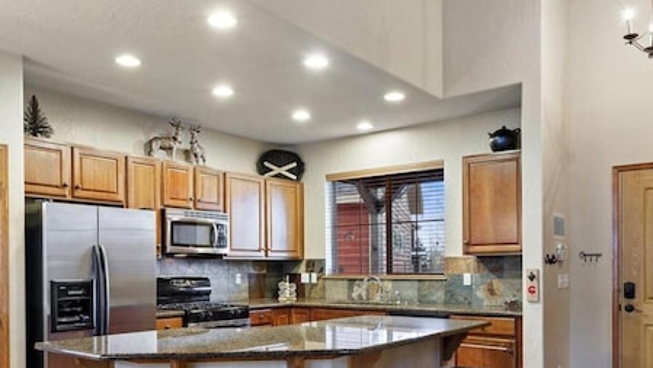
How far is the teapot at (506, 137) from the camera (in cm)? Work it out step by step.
Opposite edges: (488, 138), (520, 138)
Actual size ≈ 26.8 cm
Size in pixels = 520 - 488 = 32 px
Focal length ≈ 600 px
Depth = focal length · actual size / size in pixels = 600 · 26.8 / 32 = 502.5 cm
